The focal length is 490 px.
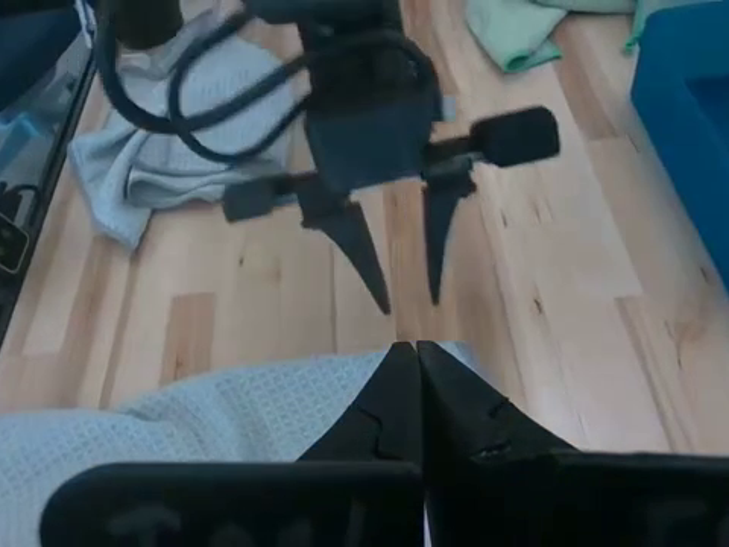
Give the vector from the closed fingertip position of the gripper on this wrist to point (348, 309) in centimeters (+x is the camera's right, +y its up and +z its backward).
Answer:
(-2.2, -0.8, -25.8)

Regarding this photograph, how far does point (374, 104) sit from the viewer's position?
211mm

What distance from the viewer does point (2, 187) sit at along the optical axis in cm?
43.3

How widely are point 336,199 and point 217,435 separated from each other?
0.18 metres

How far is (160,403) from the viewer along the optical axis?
1.112ft

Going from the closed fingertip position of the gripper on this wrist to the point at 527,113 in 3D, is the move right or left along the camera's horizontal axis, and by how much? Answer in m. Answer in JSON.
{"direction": "right", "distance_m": 0.073}

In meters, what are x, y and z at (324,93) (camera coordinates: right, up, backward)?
(-0.020, 0.087, -0.238)

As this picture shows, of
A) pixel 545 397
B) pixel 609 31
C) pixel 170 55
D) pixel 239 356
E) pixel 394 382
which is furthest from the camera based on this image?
pixel 170 55

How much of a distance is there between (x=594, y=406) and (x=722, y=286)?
129 millimetres

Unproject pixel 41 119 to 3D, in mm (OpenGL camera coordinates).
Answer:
(-1048, 500, -1575)

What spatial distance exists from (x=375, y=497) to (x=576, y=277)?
1.166ft

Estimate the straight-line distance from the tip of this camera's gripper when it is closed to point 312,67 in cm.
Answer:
18.6

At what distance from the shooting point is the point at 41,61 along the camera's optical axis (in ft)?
4.20

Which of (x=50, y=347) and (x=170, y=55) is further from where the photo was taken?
(x=170, y=55)

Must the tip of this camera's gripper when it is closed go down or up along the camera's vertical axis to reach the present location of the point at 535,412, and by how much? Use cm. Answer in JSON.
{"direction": "down", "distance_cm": 6.9}

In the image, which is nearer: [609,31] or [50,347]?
[50,347]

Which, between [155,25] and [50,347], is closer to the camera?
[50,347]

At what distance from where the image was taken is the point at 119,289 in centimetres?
40.4

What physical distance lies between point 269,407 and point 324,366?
46 mm

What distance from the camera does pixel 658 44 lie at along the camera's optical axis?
373 millimetres

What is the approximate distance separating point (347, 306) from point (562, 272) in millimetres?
160

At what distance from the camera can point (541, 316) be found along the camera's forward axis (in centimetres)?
34.4

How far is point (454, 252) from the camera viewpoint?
0.38 meters

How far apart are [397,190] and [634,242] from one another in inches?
7.35

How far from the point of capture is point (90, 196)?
45.7cm

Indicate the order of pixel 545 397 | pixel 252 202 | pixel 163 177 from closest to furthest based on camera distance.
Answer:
pixel 252 202 < pixel 545 397 < pixel 163 177

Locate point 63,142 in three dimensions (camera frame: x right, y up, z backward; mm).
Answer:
(-316, 137, -509)
